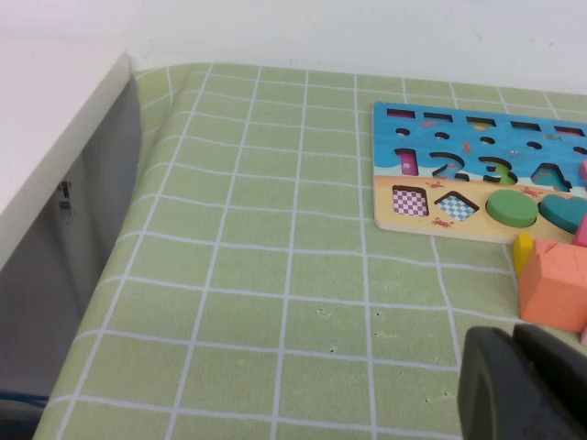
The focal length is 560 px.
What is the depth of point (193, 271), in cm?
35.5
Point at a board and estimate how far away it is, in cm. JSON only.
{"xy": [394, 218], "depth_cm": 40.2}
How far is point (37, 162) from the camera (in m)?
0.424
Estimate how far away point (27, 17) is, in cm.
61.5
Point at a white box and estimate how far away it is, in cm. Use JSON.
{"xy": [55, 156], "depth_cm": 44.9}
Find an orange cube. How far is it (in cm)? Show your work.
Location: (555, 284)
Edge pixels: (550, 240), (550, 326)
Apparent span = 326 - 240 = 86 px
Physical span ≈ 5.1 cm
Depth = focal length × physical span / apparent span = 560 × 5.1 / 86 = 33.2 cm
